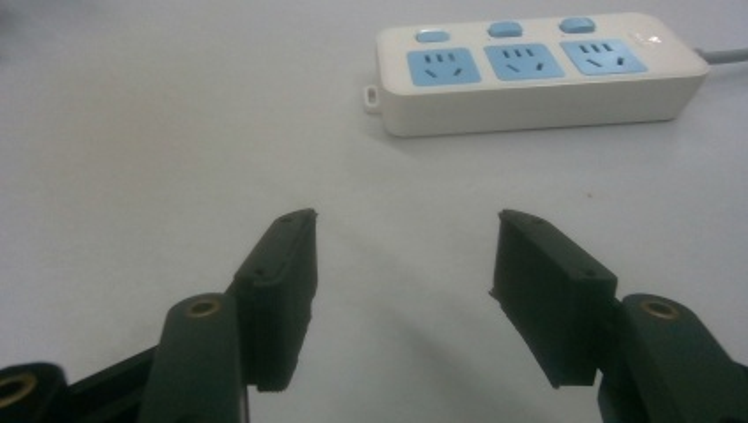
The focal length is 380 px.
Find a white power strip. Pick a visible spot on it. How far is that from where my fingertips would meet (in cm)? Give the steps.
Where the fingertips would meet: at (403, 233), depth ≈ 11.2 cm
White power strip: at (478, 76), depth ≈ 19.2 cm
Forward = object depth − fingertip depth = 19.2 − 11.2 = 8.0 cm
Right of the fingertips ≈ 4.4 cm
Down from the fingertips ≈ -7.4 cm
Total distance = √(forward² + right² + down²) = √(8.0² + 4.4² + (-7.4)²) = 11.8 cm
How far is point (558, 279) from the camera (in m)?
0.073
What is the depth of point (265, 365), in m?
0.071
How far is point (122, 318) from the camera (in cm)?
15.0
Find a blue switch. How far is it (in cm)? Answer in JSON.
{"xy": [575, 25], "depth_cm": 21.7}
